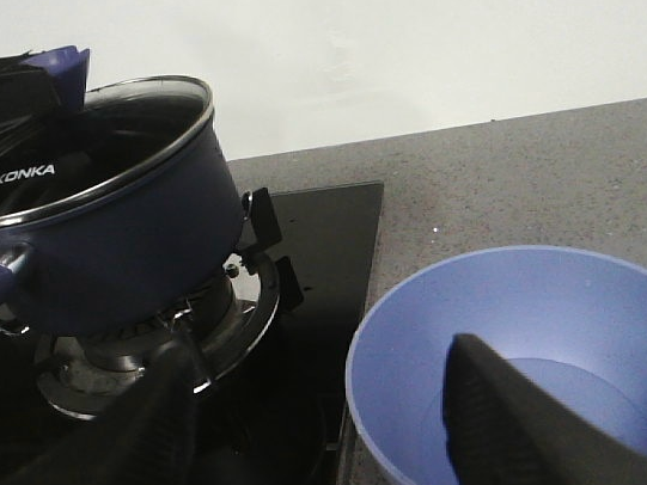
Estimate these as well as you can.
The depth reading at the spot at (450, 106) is 58.9 cm.
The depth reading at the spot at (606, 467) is 7.1 cm.
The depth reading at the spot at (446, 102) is 58.6 cm.
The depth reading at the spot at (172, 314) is 35.1 cm.
